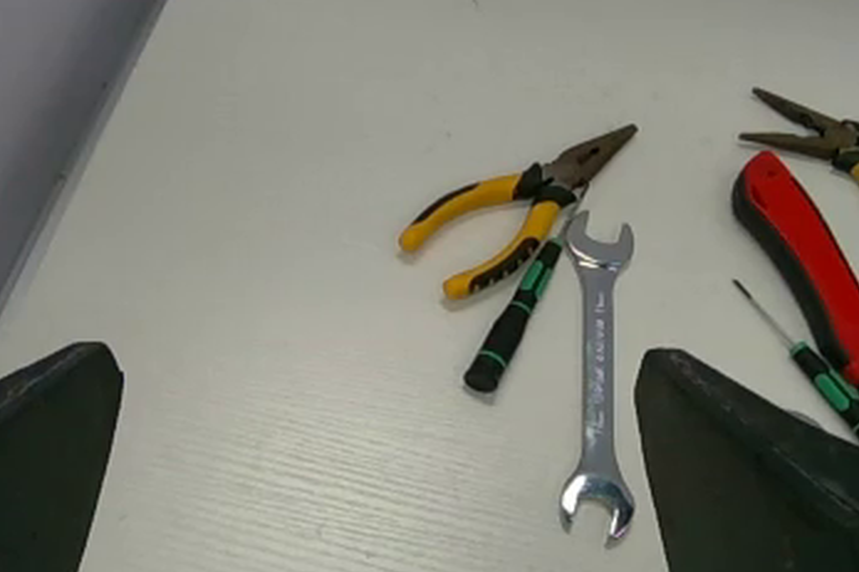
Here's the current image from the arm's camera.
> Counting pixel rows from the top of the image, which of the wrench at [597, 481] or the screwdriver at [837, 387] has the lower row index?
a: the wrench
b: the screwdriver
b: the screwdriver
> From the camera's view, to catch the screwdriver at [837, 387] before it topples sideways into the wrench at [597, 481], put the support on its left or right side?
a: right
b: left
b: left
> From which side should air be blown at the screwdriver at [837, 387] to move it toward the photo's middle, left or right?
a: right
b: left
a: right
